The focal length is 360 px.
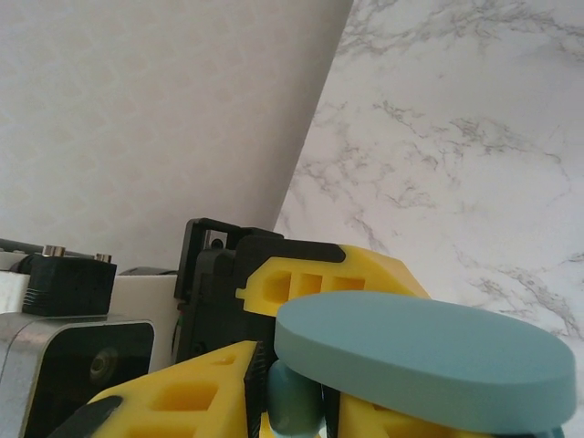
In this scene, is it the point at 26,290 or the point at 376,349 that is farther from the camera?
the point at 26,290

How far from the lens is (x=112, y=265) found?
112mm

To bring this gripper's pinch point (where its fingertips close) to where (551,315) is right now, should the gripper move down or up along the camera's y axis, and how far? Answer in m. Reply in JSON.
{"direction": "down", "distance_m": 0.052}

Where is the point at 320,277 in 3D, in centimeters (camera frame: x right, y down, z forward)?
(0.9, 1.9, 11.4)

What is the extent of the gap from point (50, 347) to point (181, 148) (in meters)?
0.567

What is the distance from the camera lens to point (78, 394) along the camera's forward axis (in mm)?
89

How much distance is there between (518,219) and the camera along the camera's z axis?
0.355 metres

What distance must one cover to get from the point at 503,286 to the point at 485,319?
335 millimetres

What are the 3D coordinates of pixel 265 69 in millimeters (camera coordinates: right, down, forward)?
(-50, -269, 642)

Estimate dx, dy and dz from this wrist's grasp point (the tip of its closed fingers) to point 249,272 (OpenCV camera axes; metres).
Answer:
(-0.016, -0.017, 0.029)

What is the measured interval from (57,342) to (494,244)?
15.44 inches

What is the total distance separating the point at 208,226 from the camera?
150mm

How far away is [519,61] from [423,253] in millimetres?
233

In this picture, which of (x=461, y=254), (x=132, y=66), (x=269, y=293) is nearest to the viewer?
(x=269, y=293)

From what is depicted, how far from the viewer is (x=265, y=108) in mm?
670

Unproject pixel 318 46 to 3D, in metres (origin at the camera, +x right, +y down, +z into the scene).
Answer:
(0.047, -0.331, 0.682)

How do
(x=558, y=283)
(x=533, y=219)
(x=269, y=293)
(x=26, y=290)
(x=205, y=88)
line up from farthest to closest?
1. (x=205, y=88)
2. (x=533, y=219)
3. (x=558, y=283)
4. (x=269, y=293)
5. (x=26, y=290)

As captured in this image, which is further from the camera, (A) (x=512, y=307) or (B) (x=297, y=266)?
(A) (x=512, y=307)

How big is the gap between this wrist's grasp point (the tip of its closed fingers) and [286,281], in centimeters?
3.1

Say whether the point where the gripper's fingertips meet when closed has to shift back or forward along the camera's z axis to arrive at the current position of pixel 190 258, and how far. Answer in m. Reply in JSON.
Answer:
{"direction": "forward", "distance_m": 0.052}

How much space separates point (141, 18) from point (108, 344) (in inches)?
21.89

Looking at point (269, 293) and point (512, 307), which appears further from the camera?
point (512, 307)

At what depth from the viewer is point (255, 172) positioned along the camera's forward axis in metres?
0.705

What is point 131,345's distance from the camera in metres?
0.104

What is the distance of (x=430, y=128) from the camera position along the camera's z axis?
454 mm

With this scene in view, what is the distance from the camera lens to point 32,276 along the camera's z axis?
94 millimetres

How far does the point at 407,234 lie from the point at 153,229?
1.418 feet
